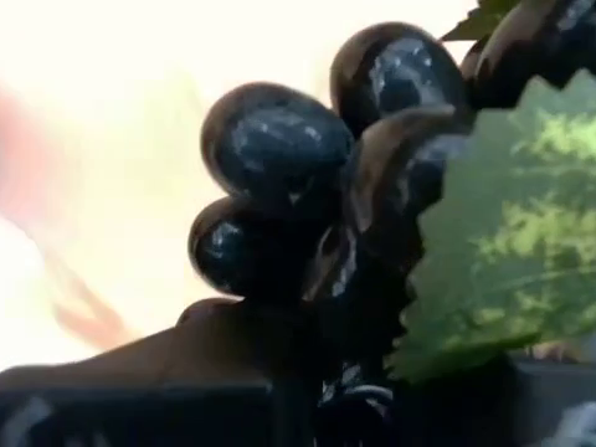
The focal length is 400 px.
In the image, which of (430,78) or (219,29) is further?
(219,29)

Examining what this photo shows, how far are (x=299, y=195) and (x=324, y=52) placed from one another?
0.491 feet

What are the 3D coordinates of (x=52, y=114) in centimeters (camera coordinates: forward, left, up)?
(16.4, 10.0, 4.4)

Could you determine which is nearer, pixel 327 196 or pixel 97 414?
pixel 97 414

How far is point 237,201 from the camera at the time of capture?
0.290ft

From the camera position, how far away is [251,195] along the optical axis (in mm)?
83

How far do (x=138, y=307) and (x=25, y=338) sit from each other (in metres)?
0.052

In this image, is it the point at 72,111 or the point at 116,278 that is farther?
the point at 116,278

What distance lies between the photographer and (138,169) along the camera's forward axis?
18.7cm

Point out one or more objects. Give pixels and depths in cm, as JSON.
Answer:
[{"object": "green leaf", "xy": [539, 212], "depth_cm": 5.1}]

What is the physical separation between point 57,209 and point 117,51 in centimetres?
7.3

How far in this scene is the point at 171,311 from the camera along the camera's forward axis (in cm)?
22.3

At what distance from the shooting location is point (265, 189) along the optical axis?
8.1cm

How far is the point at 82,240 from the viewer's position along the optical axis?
188 millimetres

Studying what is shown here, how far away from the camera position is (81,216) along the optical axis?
0.184 m

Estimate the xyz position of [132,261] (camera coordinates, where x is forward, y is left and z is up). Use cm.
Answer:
(20.2, 8.3, -1.9)

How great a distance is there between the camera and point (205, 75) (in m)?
0.185

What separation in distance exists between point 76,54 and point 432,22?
0.185m
